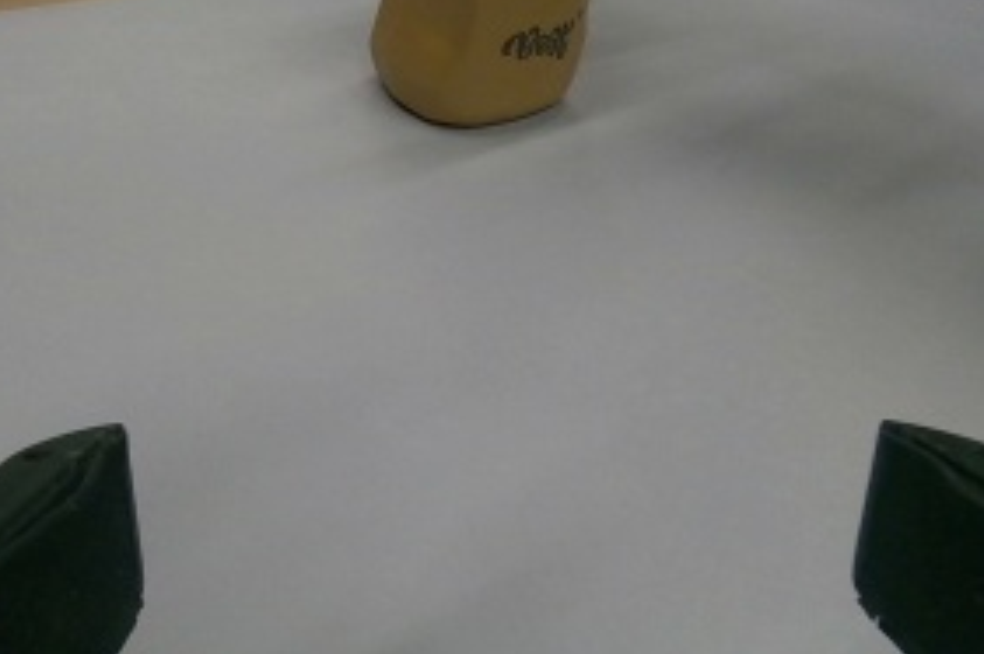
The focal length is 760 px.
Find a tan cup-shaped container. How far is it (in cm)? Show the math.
Position in the image: (474, 47)
Edges: (376, 55), (579, 55)
Size in pixels = 579 - 376 = 203 px
Physical size ≈ 7.9 cm
Depth = focal length * physical size / size in pixels = 760 * 7.9 / 203 = 29.6 cm
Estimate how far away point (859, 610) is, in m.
0.17
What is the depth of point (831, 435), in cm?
20.3
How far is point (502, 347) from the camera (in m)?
0.21
